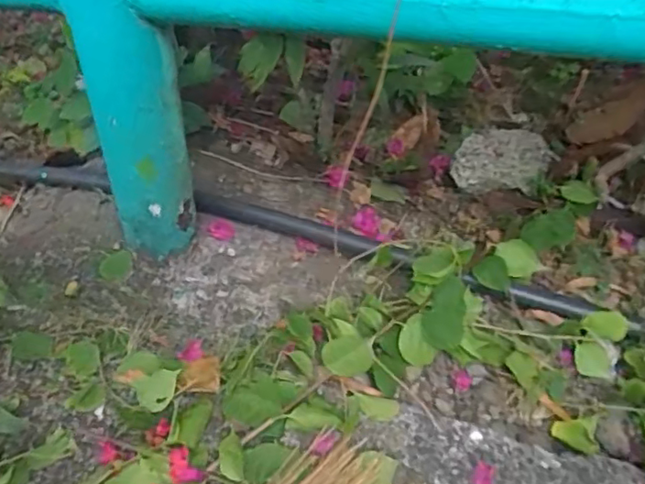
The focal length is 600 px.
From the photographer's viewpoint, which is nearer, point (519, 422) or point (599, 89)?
point (519, 422)

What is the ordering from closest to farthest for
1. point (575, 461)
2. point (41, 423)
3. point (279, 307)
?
point (575, 461) < point (41, 423) < point (279, 307)

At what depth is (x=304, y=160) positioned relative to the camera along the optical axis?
91.5cm

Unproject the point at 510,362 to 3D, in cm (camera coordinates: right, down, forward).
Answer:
(20.7, 13.2, 65.7)

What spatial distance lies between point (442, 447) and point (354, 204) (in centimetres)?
39.4

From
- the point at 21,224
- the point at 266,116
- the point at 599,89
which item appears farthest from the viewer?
the point at 599,89

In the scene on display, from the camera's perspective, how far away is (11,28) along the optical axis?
150.7cm

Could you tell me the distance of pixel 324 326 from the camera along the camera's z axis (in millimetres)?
658

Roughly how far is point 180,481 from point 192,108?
61.1 cm

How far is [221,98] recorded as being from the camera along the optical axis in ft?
3.671

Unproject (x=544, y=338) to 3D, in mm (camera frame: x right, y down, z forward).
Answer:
(248, 108, 666)

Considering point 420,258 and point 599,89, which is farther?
point 599,89

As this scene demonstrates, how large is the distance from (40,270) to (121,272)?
0.110m

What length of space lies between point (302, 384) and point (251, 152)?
1.430 ft

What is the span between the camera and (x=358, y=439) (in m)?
0.562

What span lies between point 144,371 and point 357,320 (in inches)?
9.35

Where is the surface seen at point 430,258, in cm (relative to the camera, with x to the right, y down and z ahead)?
(13.3, 2.0, 73.9)

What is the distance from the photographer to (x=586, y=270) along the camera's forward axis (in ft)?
2.577

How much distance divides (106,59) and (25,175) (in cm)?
44.2

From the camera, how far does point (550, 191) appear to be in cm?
80.9

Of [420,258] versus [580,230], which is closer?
[420,258]

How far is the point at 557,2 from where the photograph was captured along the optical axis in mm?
398

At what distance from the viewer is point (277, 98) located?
116.9 centimetres
